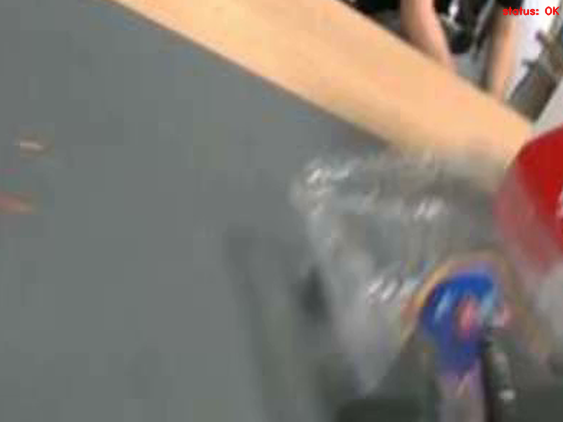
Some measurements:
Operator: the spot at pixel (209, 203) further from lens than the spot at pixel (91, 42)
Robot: No.
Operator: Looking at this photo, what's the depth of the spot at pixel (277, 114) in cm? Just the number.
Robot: 42.9
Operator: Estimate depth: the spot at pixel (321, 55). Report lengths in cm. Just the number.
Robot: 56.9
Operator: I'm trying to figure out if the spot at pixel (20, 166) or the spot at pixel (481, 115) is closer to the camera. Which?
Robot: spot at pixel (20, 166)
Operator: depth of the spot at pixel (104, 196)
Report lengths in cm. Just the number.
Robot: 27.9
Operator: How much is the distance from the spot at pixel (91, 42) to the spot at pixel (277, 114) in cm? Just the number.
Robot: 11.1
